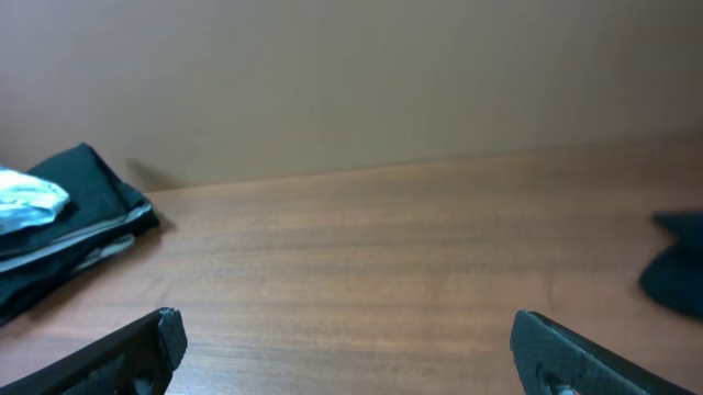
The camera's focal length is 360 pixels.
To be in line with the dark cloth near (672, 278), the fingertips should slide 11.4 inches right.
The along-axis distance from the fingertips to the dark cloth near (672, 278) works out to 7.4 inches.
